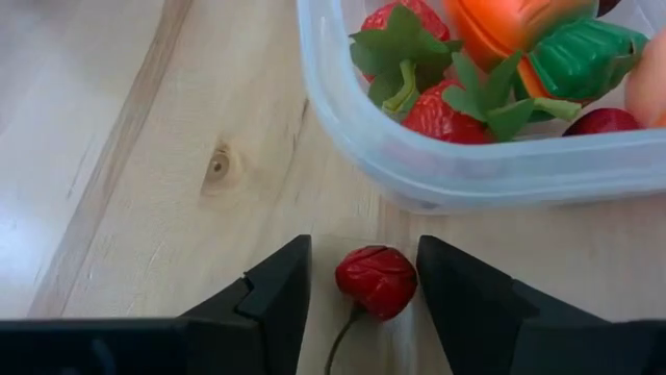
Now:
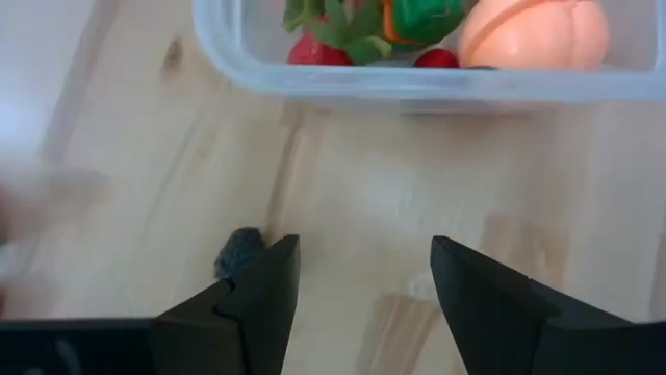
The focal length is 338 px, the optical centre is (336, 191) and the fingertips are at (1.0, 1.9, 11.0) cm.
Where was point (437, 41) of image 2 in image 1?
[601, 95]
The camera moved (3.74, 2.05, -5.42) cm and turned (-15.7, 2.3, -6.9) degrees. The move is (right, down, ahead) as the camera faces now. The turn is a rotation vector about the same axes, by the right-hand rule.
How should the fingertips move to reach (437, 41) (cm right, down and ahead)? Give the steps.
In image 1: (601, 95)
Lens distortion: small
With the camera's turn undone = (601, 95) rotated by (15.7, -2.3, 6.9) degrees = (623, 26)
Shift in x = 623 - 437 = 186 px
Pixels from centre = 623 - 336 = 287 px
Depth = (focal length * move right - pixels from centre * move ahead) / shift = (338 * 3.74 - 287 * (-5.42)) / 186 = (1264.12 - (-1555.54)) / 186 = 2819.66 / 186 = 15.2 cm
Right of the camera = (x - centre x) * depth / focal length = (437 - 336) * 15.2 / 338 = 4.5 cm
Down from the camera = (y - centre y) * depth / focal length = (41 - 191) * 15.2 / 338 = -6.7 cm
From the fingertips = (right, down, depth) - fingertips = (4.5, -6.7, 15.2) - (1.0, 1.9, 11.0) = (3.5, -8.6, 4.2) cm
Is that point where the fingertips would close? no
